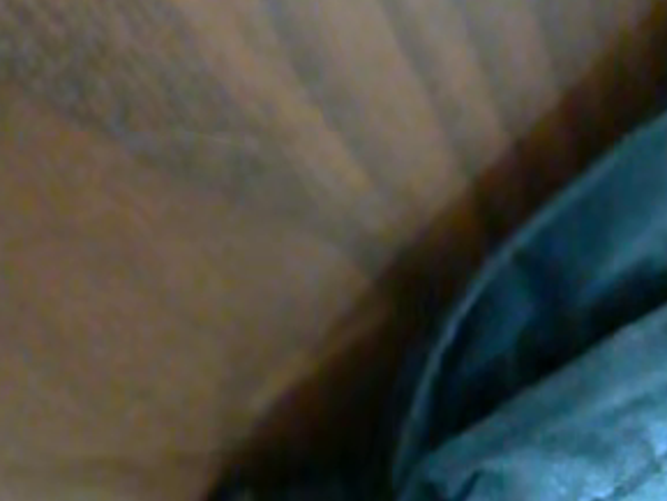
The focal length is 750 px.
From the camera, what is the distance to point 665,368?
4.36 inches

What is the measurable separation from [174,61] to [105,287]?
2.3 cm

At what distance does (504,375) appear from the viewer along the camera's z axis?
0.102 m

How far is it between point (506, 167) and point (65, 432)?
0.188 feet

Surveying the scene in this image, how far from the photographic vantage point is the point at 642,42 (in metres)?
0.089

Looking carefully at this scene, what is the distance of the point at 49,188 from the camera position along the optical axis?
6.4 cm

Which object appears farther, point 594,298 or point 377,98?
point 594,298

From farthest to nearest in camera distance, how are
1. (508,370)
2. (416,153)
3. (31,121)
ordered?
(508,370), (416,153), (31,121)

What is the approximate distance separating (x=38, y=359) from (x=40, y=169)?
2.0 centimetres

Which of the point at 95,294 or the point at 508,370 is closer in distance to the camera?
the point at 95,294

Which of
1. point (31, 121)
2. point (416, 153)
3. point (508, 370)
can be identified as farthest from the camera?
point (508, 370)

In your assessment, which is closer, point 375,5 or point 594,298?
point 375,5

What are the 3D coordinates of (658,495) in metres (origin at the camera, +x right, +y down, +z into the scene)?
(0.054, 0.040, 0.124)

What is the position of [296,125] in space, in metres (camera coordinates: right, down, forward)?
(-0.004, -0.012, 0.073)

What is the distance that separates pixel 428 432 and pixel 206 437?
29mm

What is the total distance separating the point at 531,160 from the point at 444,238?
0.047ft

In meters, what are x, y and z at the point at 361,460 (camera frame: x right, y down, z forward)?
(0.004, 0.029, 0.103)

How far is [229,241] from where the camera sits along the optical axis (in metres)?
0.076

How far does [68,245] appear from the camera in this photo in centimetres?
6.8

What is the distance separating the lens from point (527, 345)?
10.2 cm

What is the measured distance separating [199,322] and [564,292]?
0.050m

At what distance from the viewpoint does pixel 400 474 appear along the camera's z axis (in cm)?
9.7

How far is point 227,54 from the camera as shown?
6.6 centimetres
